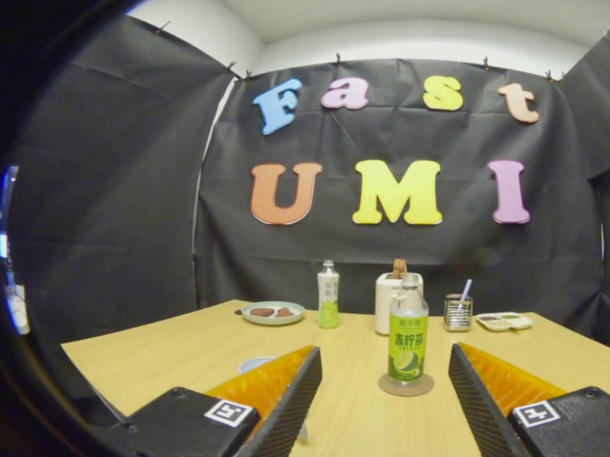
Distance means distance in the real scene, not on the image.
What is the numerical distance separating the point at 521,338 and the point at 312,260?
774mm

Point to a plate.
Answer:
[273, 312]

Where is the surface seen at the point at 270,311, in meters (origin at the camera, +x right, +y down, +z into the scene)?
(-0.128, 0.300, 0.813)

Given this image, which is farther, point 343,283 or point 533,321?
point 343,283

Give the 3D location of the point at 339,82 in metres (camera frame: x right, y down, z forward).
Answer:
(0.098, -0.822, 1.091)

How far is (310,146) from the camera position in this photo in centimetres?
107.8

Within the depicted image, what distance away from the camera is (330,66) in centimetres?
113.7

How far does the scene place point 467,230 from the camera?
797mm

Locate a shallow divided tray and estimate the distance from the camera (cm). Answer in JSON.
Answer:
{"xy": [504, 321], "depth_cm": 53.9}

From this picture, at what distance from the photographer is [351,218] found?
0.97 metres

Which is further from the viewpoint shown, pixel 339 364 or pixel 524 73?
pixel 524 73

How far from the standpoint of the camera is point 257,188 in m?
1.13

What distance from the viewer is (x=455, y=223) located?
81.9 cm

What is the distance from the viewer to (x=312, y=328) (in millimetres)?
699

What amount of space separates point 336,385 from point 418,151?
3.088 ft

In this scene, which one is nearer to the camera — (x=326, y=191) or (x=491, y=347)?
(x=491, y=347)

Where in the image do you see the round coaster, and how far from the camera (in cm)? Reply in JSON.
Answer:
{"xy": [411, 390], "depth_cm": 30.8}

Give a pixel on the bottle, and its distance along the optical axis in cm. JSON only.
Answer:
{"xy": [408, 337], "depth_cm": 33.2}

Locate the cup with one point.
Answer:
[256,364]

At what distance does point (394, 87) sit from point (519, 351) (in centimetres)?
124.6

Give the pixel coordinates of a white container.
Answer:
(389, 296)

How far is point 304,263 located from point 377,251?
28.5cm

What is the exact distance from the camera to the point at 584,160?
1.879 feet
